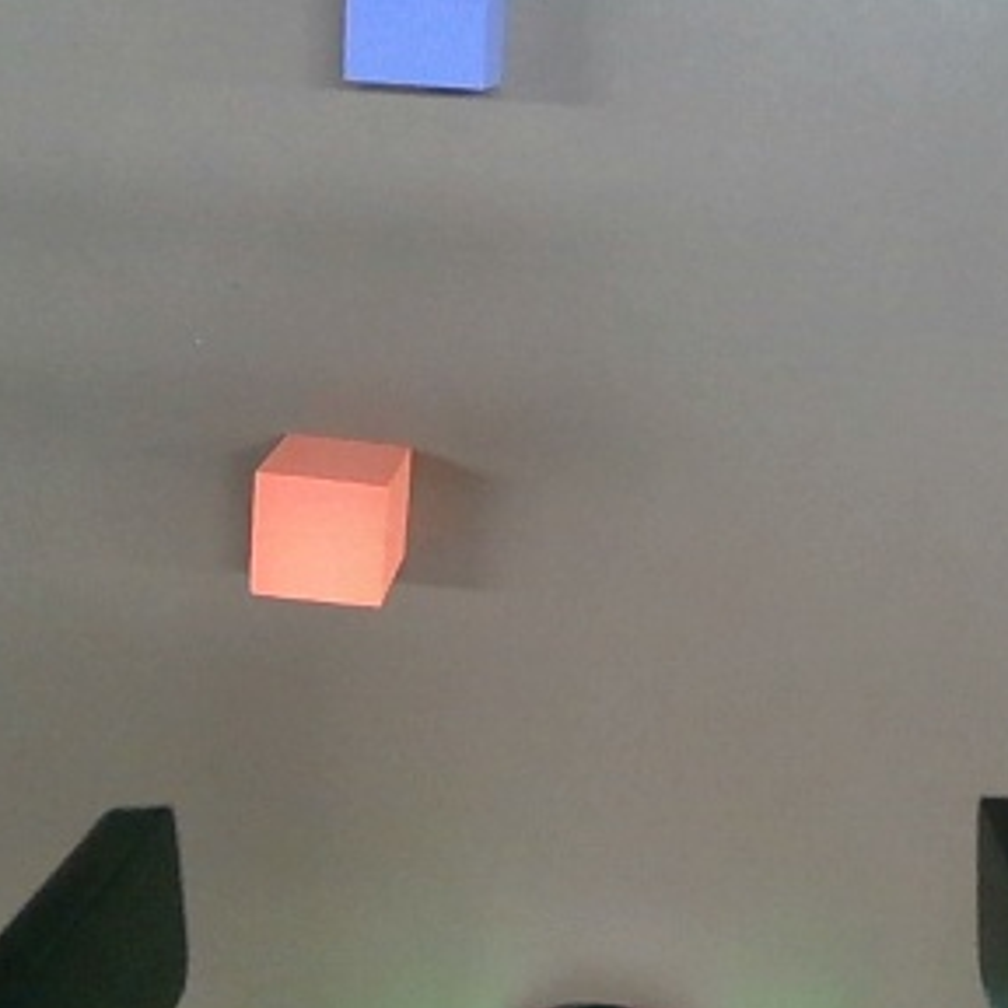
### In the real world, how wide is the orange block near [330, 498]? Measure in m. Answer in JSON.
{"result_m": 0.07}

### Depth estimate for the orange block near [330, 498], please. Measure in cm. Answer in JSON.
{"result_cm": 62}

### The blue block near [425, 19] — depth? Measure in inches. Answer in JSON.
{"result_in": 22}

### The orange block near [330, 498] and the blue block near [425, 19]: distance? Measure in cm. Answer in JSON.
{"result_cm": 22}

